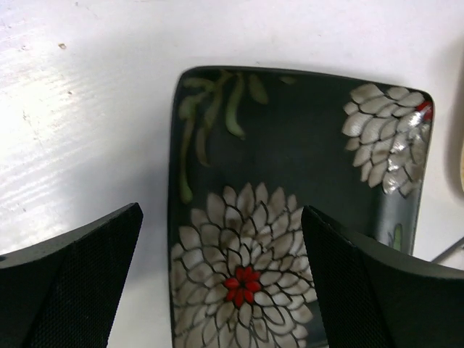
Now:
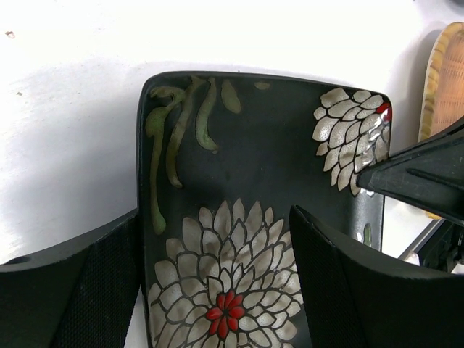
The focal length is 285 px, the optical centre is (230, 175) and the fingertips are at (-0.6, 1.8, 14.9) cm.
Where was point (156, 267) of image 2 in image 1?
[180, 230]
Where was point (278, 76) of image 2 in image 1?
[304, 71]
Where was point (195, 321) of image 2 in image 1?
[213, 286]
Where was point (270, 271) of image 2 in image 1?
[289, 255]
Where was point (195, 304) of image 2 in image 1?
[214, 270]
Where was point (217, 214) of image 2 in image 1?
[240, 194]
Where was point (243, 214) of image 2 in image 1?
[266, 197]
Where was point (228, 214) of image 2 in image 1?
[251, 195]
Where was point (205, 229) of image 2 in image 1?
[228, 206]
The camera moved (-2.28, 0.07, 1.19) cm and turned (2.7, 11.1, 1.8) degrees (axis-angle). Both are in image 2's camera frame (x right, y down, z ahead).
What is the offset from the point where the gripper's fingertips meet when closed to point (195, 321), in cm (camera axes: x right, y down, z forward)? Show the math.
Match in image 1: (213, 286)
Lens distortion: small
Corrected for the turn = (213, 286) rotated by (-2.7, -11.1, -1.8) degrees = (159, 307)
Parallax in x = 159 - 195 = -36 px
Pixels from centre = 159 - 230 = -71 px
Depth = (focal length * move right - pixels from centre * move ahead) / parallax = (285 * (-2.28) - (-71) * 1.19) / (-36) = (-649.8 - (-84.49)) / (-36) = -565.31 / (-36) = 15.7 cm
Right of the camera = (x - centre x) * depth / focal length = (195 - 230) * 15.7 / 285 = -1.9 cm
Down from the camera = (y - centre y) * depth / focal length = (321 - 175) * 15.7 / 285 = 8.0 cm
From the fingertips = (right, down, depth) - fingertips = (-1.9, 8.0, 15.7) - (-0.6, 1.8, 14.9) = (-1.3, 6.2, 0.8) cm
If I closed now, would that point be between the fingertips? no
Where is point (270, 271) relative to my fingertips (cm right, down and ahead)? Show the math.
Match in image 1: (289, 255)
Lens distortion: small
Corrected for the turn = (289, 255) rotated by (-2.7, -11.1, -1.8) degrees = (236, 267)
Parallax in x = 236 - 270 = -34 px
Pixels from centre = 236 - 230 = 6 px
Depth = (focal length * move right - pixels from centre * move ahead) / parallax = (285 * (-2.28) - 6 * 1.19) / (-34) = (-649.8 - 7.14) / (-34) = -656.94 / (-34) = 19.3 cm
Right of the camera = (x - centre x) * depth / focal length = (270 - 230) * 19.3 / 285 = 2.7 cm
Down from the camera = (y - centre y) * depth / focal length = (271 - 175) * 19.3 / 285 = 6.5 cm
From the fingertips = (right, down, depth) - fingertips = (2.7, 6.5, 19.3) - (-0.6, 1.8, 14.9) = (3.3, 4.7, 4.4) cm
If I closed now, would that point be between the fingertips? no
